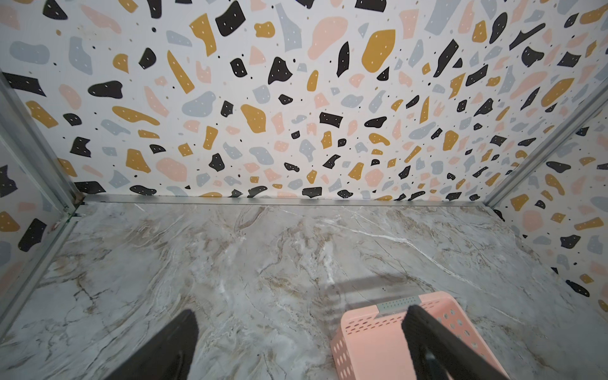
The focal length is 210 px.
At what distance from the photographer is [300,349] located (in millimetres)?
328

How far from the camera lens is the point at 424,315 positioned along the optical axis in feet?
0.277

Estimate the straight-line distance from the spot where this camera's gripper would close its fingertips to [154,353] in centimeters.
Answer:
5.3

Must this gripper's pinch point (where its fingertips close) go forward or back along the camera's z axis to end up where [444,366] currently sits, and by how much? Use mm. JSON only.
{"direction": "back", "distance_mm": 24}

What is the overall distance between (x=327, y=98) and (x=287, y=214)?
10.01 inches

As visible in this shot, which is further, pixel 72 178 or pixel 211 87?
pixel 72 178

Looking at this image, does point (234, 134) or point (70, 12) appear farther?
point (234, 134)

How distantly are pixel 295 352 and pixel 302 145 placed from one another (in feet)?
1.206

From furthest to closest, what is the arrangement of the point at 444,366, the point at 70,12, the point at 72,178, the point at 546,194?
the point at 546,194, the point at 72,178, the point at 70,12, the point at 444,366

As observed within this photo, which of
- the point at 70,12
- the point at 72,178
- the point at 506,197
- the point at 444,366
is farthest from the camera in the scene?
the point at 506,197

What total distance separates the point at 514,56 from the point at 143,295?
31.87 inches

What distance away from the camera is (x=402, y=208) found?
24.25 inches

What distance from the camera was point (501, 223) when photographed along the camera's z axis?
666 millimetres

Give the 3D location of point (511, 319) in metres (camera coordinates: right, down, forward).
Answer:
(0.442, 0.233, 0.441)

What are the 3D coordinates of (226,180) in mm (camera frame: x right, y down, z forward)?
(-174, -40, 504)

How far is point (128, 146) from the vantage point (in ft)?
1.333

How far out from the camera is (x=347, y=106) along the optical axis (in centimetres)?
44.0

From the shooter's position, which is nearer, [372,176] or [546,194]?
[372,176]

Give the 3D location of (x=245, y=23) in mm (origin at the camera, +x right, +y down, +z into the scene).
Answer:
(-82, -247, 320)

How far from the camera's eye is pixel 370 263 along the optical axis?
464mm

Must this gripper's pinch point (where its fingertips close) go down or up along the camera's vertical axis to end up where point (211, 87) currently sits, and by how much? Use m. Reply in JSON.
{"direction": "up", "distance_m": 0.231}

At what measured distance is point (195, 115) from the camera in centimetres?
39.2

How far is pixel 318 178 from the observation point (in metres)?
0.556

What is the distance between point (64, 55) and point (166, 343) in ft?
1.438

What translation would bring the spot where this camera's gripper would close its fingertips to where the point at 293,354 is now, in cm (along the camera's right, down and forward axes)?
(-1.0, 16.8, 22.7)

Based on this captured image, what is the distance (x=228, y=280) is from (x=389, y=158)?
1.525 feet

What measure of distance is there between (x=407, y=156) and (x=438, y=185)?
0.190 meters
